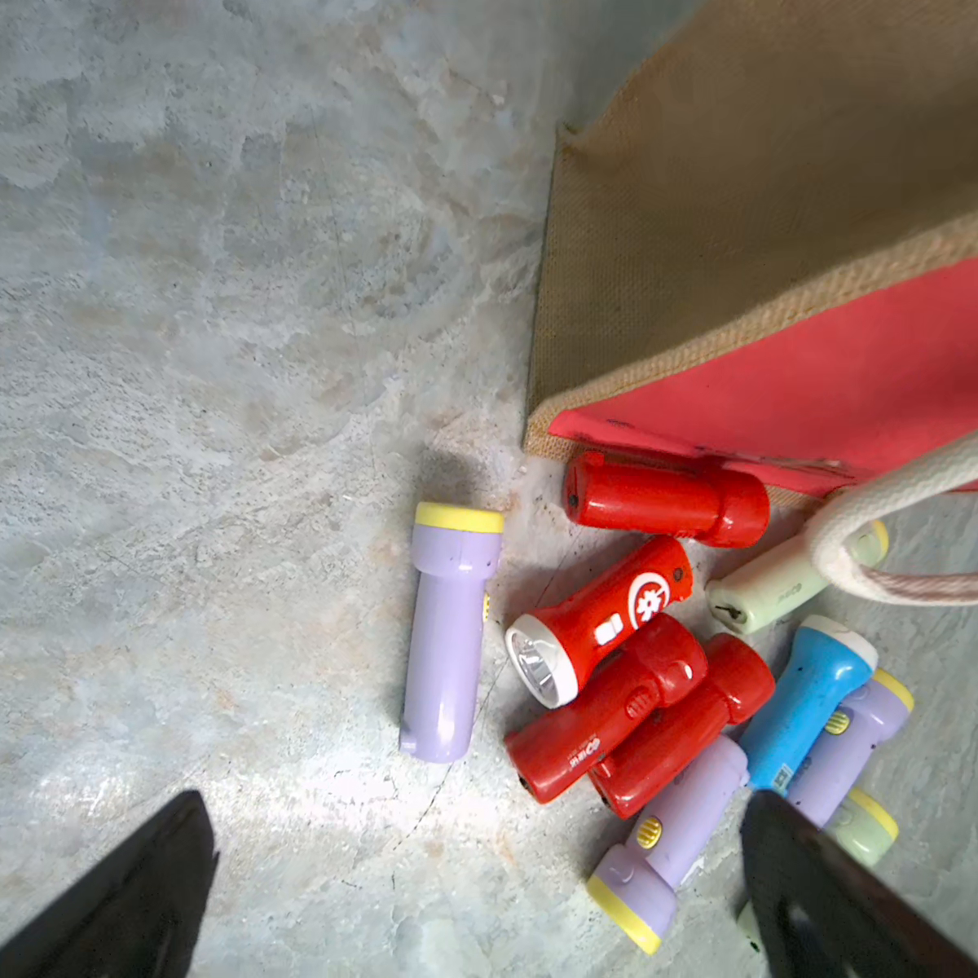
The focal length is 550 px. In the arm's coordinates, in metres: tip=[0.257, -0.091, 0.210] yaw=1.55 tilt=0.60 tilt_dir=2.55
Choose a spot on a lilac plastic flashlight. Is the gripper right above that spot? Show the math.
Lilac plastic flashlight: at (454, 535)
Going straight down, the gripper lands at: (338, 613)
Error right in the picture ~ 0.048 m
Error up in the picture ~ 0.039 m
Picture right, in the arm's axes = (cos(yaw), sin(yaw)) = (cos(1.55), sin(1.55)) = (0.021, 1.000)
Picture up, in the arm's axes = (-sin(yaw), cos(yaw)) = (-1.000, 0.021)
Move = error right * picture right + error up * picture up = 0.048 * (0.021, 1.000) + 0.039 * (-1.000, 0.021) = (-0.038, 0.049) m
Goal = tip + move = (0.257, -0.091) + (-0.038, 0.049) = (0.219, -0.042) m
Length of the move = sqrt((-0.038)**2 + 0.049**2) = 0.062 m
Lined up (within 0.02 m)? 0.062 >= 0.02, so no
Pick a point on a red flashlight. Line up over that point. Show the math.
Red flashlight: at (655, 670)
Going straight down, the gripper lands at: (338, 613)
Error right in the picture ~ 0.167 m
Error up in the picture ~ -0.034 m
Picture right, in the arm's axes = (cos(yaw), sin(yaw)) = (cos(1.55), sin(1.55)) = (0.021, 1.000)
Picture up, in the arm's axes = (-sin(yaw), cos(yaw)) = (-1.000, 0.021)
Move = error right * picture right + error up * picture up = 0.167 * (0.021, 1.000) + (-0.034) * (-1.000, 0.021) = (0.038, 0.166) m
Goal = tip + move = (0.257, -0.091) + (0.038, 0.166) = (0.295, 0.075) m
Length of the move = sqrt(0.038**2 + 0.166**2) = 0.170 m
Lined up to begin with (within 0.02 m)? 0.170 >= 0.02, so no
